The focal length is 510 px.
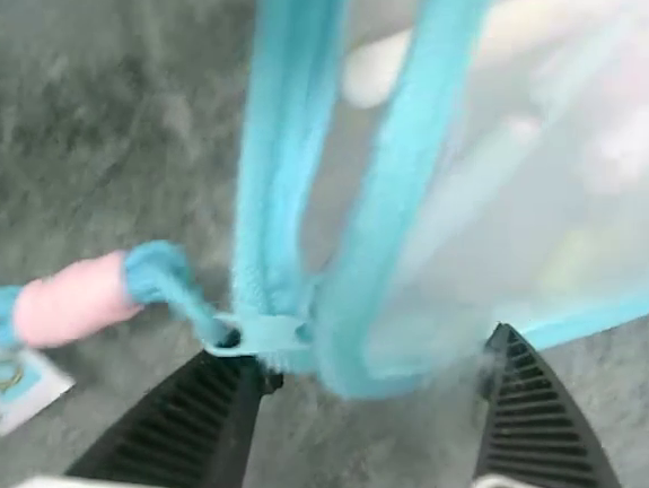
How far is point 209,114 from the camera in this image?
0.526 feet

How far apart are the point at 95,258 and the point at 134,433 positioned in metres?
0.080

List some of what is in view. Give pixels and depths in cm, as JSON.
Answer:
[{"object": "teal zip slider", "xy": [251, 337], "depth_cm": 10.4}]

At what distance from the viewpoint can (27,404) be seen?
0.148 metres

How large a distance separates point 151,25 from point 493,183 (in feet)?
0.401

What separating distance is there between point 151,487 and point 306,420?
10.4 centimetres

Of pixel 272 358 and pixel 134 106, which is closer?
pixel 272 358

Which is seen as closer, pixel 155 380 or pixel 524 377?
pixel 524 377

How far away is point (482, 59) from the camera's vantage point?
0.571 feet

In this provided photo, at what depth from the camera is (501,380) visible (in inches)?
4.16

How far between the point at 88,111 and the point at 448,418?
0.534 feet

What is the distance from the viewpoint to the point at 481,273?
18.1 centimetres

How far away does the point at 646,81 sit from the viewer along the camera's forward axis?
197 millimetres

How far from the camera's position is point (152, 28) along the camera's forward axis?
15.4 cm

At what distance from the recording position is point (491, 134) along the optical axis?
6.98 inches

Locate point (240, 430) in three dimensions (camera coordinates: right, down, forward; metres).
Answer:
(-0.017, 0.037, 0.101)

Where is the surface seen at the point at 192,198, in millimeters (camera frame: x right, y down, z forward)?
(-42, -14, 160)

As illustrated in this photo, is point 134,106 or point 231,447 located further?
point 134,106
